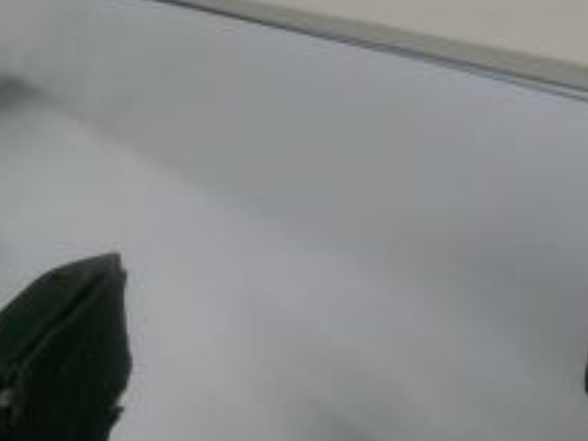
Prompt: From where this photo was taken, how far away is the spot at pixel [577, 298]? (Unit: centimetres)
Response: Approx. 15.3cm.

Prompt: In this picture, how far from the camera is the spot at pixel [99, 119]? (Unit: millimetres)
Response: Approx. 289mm.

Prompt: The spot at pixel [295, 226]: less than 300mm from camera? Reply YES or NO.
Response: YES.

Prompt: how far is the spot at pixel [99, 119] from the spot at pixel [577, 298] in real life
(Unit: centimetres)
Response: Approx. 21.8cm.

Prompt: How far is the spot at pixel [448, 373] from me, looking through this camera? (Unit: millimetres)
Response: Approx. 153mm.

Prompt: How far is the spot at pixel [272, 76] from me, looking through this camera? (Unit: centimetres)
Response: Approx. 25.9cm.

